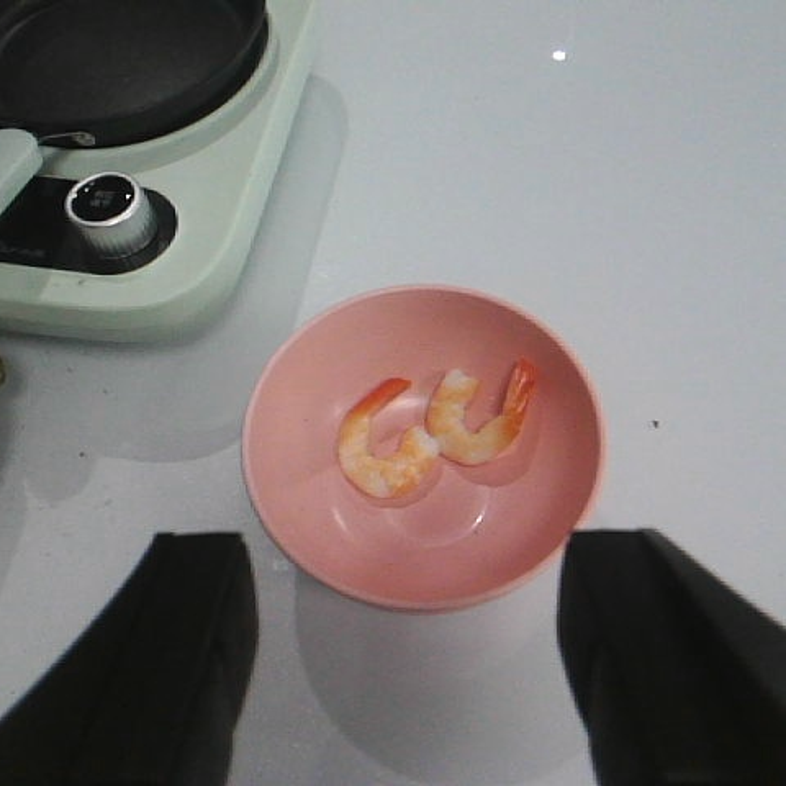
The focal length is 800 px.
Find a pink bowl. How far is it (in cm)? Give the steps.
Location: (452, 544)
Opposite edges: (243, 448), (603, 448)
Apparent span = 603 - 243 = 360 px
Actual span ≈ 13.3 cm
Distance from the camera = focal length · actual span / apparent span = 800 · 13.3 / 360 = 29.6 cm
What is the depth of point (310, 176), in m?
0.45
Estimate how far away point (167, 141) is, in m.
0.38
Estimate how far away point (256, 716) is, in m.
0.30
